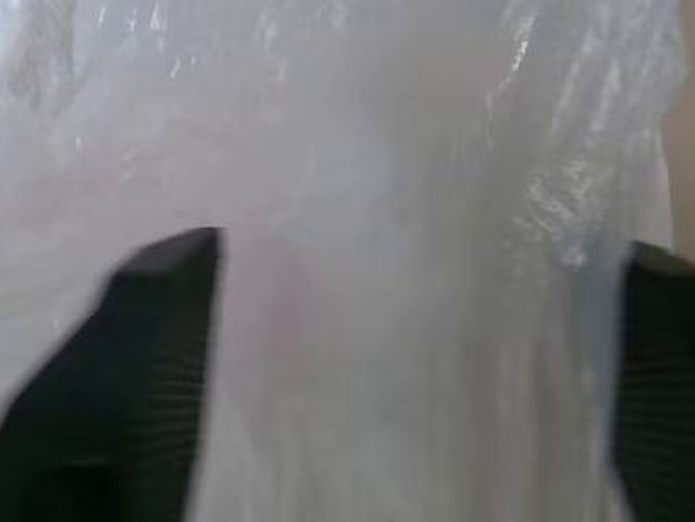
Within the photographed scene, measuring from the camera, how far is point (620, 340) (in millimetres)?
90

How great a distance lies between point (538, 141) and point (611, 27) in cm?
2.0

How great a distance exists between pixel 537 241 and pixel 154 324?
2.12 inches

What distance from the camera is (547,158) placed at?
0.329 ft

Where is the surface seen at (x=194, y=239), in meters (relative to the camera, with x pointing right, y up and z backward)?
(-0.020, 0.003, -0.093)

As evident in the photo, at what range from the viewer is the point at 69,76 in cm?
16.4

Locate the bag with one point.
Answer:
(322, 129)

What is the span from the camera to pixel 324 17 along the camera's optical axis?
12.6 centimetres

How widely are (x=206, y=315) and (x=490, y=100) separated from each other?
0.052 m

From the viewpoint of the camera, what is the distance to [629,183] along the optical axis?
99 mm

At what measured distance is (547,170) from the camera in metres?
0.100

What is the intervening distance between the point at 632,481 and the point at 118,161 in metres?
0.115

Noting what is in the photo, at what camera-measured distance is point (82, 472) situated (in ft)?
0.204

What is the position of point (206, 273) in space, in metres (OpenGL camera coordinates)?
(-0.018, -0.002, -0.091)

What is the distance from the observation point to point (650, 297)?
8.4 cm
